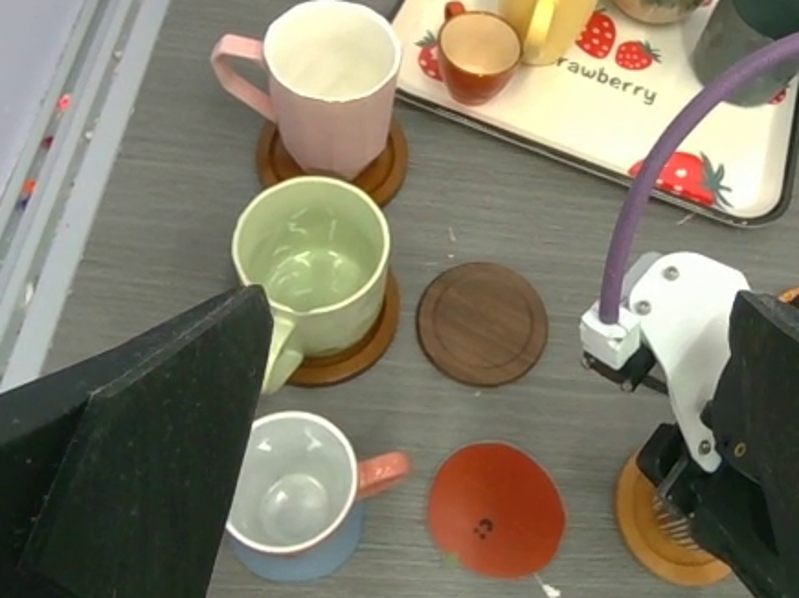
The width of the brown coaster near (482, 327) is 8.9 cm.
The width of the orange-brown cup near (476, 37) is 6.0 cm.
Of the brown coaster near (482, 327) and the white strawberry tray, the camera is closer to the brown coaster.
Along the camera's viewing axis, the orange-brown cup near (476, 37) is 60.2 cm out.
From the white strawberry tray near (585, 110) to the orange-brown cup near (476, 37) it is 11.2 cm.
